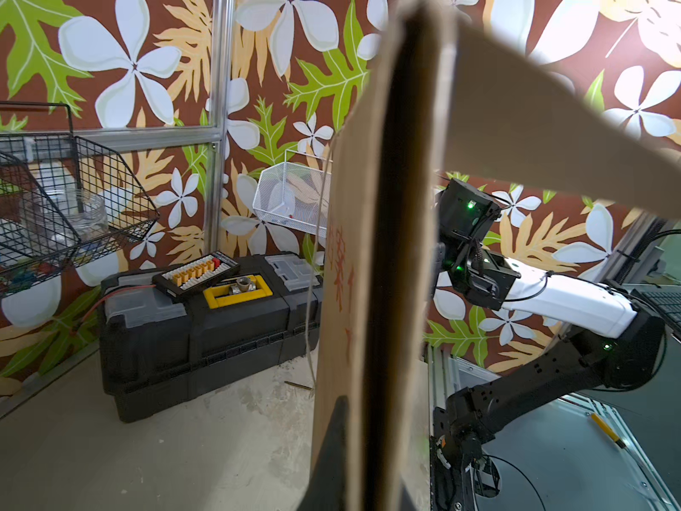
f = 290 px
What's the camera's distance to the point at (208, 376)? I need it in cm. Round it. 56cm.
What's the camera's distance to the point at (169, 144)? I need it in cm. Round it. 63cm.
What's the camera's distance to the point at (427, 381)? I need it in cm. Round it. 75cm.
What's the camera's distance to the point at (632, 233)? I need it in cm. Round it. 58cm.
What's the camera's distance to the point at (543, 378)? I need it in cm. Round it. 45cm.
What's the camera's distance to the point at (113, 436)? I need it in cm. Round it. 50cm.
